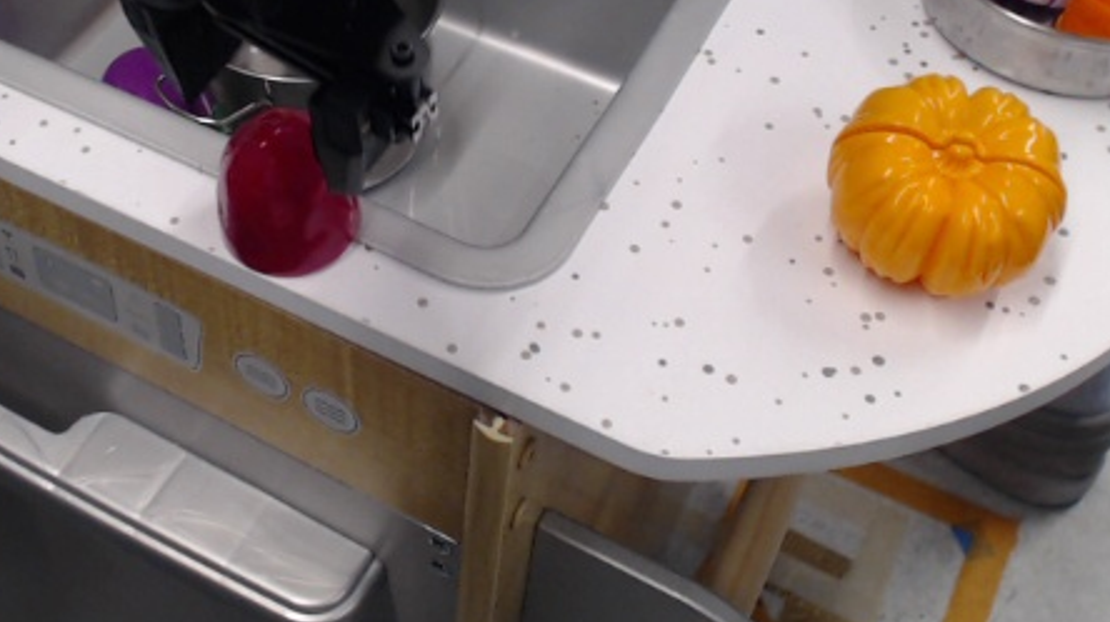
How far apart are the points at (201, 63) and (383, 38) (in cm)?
8.7
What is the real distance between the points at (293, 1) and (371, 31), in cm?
2.1
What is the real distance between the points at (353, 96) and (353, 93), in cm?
0.1
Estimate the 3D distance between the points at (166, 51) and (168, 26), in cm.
0.9
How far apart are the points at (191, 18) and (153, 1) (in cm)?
2.3
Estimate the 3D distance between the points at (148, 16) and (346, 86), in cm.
6.2
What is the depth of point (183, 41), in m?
0.411
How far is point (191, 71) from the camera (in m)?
0.422
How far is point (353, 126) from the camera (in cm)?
36.3
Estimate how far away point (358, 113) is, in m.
0.361
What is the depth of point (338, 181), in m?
0.398
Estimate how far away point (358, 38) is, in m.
0.354
